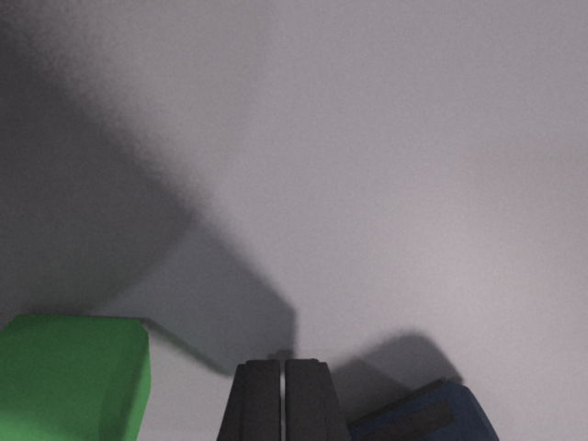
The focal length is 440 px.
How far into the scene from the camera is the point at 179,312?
10.1cm

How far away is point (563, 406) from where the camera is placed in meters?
0.125

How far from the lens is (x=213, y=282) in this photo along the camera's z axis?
9.8 centimetres

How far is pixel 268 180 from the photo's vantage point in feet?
0.284

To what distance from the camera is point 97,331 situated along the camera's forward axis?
93mm

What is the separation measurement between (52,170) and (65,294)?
1.17 inches

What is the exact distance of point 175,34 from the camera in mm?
73

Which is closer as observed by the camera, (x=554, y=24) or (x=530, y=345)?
(x=554, y=24)

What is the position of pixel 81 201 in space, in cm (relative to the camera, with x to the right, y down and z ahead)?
(-4.2, -0.4, 8.7)

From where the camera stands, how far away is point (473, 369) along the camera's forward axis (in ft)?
0.379

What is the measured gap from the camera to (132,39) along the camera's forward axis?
7.3cm

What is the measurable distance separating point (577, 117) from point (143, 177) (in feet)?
0.276

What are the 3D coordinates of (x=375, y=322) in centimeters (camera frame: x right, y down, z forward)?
(2.0, 2.5, 10.6)

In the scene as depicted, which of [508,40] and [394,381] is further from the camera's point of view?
[394,381]

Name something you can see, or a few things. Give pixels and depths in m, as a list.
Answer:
- charger [73,378]: 0.082 m

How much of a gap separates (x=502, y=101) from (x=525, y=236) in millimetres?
32

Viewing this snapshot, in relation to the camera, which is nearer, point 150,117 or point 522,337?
point 150,117

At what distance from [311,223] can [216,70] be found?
3.5cm
